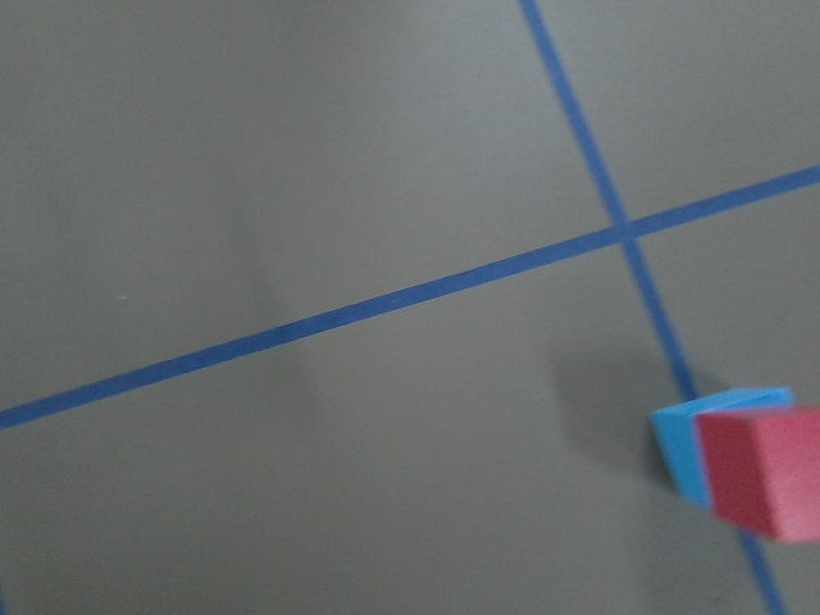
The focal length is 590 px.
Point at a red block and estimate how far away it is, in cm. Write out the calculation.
Location: (761, 454)
Endpoints: (758, 410), (758, 532)
Size in the image = 532 - 410 = 122 px
Actual size ≈ 4.9 cm
Distance = focal length × actual size / size in the image = 590 × 4.9 / 122 = 23.7 cm
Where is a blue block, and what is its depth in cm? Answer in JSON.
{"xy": [675, 429], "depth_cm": 30.8}
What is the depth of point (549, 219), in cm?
34.0
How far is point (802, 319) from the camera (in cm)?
33.2
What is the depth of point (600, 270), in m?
0.337
